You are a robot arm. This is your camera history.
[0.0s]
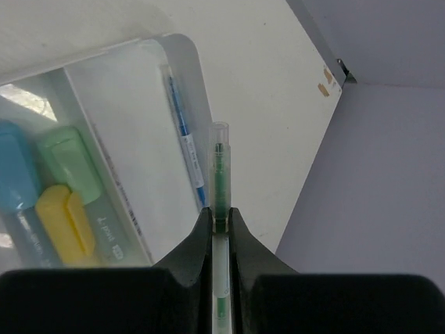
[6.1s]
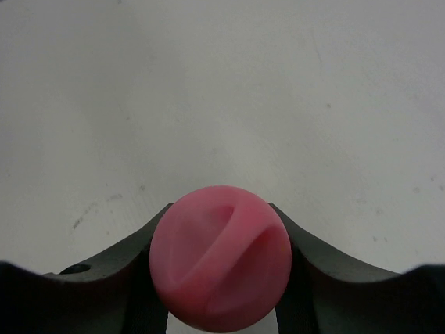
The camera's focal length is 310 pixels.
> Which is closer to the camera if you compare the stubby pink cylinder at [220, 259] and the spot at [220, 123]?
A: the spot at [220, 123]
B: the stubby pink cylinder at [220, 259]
B
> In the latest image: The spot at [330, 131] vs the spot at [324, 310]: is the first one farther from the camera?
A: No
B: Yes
B
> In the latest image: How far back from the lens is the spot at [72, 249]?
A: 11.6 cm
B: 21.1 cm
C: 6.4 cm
B
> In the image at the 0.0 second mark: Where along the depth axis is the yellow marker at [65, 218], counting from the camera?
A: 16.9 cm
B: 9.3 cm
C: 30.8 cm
A
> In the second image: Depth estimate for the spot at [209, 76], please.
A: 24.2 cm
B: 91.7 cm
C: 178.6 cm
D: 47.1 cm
A
